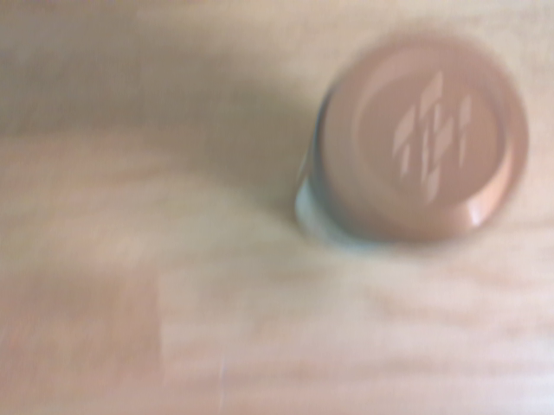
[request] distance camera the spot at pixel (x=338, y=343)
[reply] 22.8 cm
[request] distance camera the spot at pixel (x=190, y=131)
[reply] 23.4 cm
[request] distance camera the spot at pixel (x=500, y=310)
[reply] 23.3 cm
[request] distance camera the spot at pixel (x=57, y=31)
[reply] 23.2 cm
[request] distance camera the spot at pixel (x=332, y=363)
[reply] 22.8 cm
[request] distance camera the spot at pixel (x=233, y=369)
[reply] 22.5 cm
